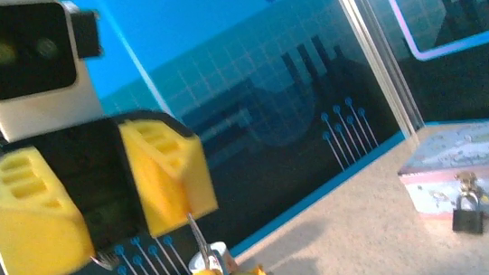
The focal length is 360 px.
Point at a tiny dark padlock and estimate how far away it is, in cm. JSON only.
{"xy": [468, 220], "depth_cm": 42.1}
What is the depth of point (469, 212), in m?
0.423
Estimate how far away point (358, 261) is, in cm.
49.3
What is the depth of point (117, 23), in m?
0.704
